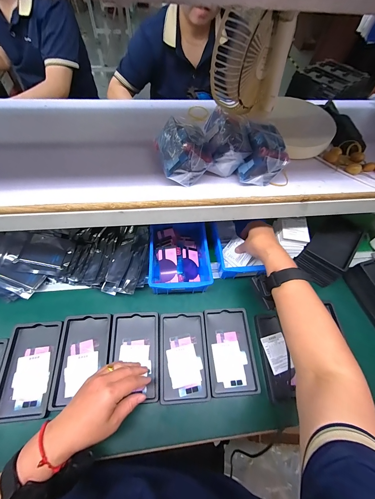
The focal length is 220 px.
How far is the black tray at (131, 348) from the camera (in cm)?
43.4
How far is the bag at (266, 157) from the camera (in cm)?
37.1
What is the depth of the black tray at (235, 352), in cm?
45.6
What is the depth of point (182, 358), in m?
0.44
